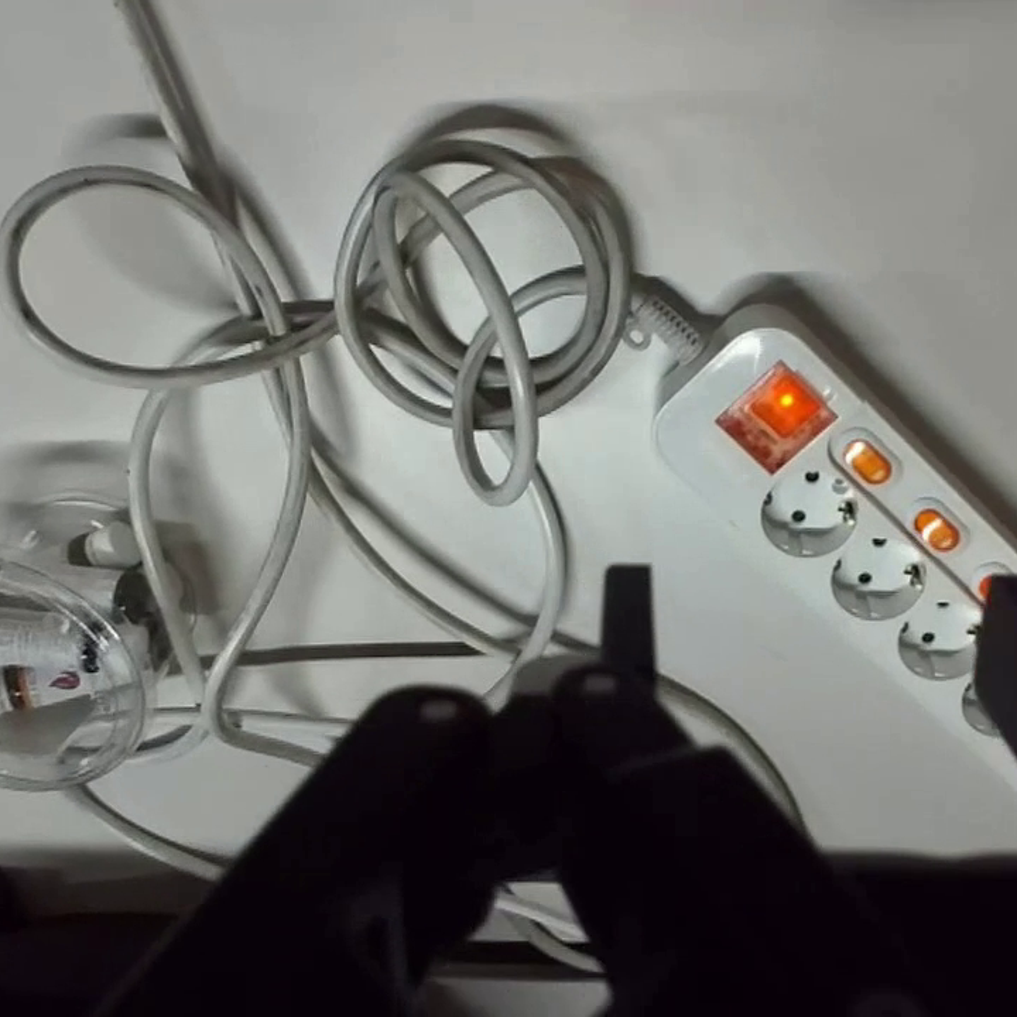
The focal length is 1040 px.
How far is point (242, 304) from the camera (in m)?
0.428
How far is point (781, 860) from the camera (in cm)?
8.7
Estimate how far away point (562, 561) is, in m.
0.468
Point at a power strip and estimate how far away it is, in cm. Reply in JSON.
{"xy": [859, 520], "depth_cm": 42.0}
